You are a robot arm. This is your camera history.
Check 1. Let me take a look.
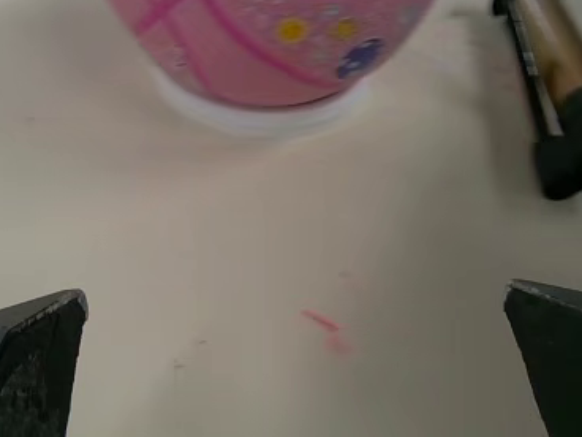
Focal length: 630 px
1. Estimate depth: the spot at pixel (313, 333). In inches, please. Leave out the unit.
8.8
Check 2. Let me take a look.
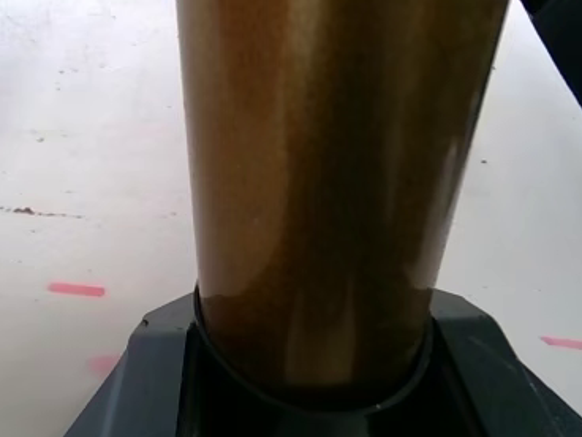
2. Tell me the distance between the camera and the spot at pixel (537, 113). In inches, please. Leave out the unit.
7.8
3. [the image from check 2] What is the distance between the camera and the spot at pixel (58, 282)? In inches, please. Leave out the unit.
4.7
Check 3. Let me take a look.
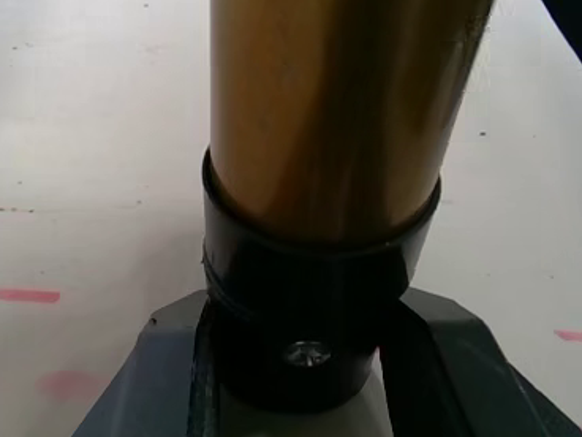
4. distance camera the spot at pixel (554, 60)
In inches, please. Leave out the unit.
7.5
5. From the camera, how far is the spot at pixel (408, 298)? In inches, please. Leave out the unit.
3.4
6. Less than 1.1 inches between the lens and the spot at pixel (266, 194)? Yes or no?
no
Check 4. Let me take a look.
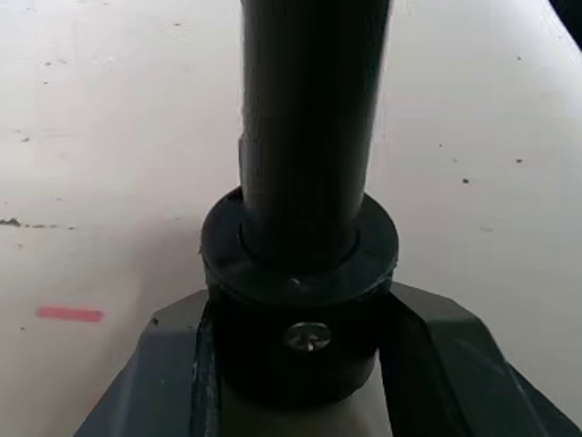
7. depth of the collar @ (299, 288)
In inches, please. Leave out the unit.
3.1
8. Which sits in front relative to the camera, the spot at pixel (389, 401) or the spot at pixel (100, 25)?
spot at pixel (389, 401)
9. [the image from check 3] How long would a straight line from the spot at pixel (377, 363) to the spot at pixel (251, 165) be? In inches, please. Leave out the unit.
1.9
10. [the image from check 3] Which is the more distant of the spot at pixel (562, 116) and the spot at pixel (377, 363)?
spot at pixel (562, 116)
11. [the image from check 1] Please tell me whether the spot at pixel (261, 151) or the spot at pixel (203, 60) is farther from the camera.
spot at pixel (261, 151)
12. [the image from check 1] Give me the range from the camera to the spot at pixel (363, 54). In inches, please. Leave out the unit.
10.0
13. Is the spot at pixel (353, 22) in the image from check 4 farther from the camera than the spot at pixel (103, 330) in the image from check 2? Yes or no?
no
